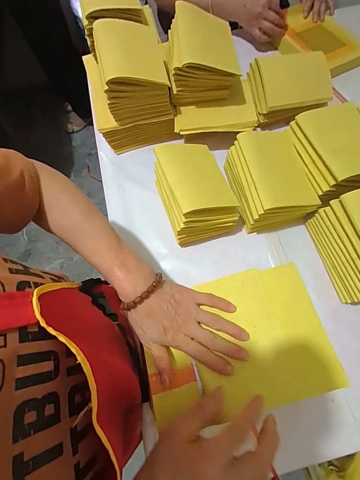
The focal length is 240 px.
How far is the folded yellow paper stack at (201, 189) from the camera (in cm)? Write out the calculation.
Endpoints: (178, 144), (212, 237)
Actual size ≈ 18.7 cm
Size in pixels = √((212 - 178)² + (237 - 144)²) = 99 px
Depth = focal length · actual size / size in pixels = 240 · 18.7 / 99 = 45.3 cm
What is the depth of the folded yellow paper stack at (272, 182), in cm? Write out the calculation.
Endpoints: (252, 131), (285, 226)
Actual size ≈ 19.7 cm
Size in pixels = √((285 - 252)² + (226 - 131)²) = 101 px
Depth = focal length · actual size / size in pixels = 240 · 19.7 / 101 = 46.8 cm
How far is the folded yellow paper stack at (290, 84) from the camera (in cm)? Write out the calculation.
Endpoints: (251, 92), (331, 78)
Actual size ≈ 18.2 cm
Size in pixels = √((331 - 251)² + (92 - 78)²) = 81 px
Depth = focal length · actual size / size in pixels = 240 · 18.2 / 81 = 53.9 cm
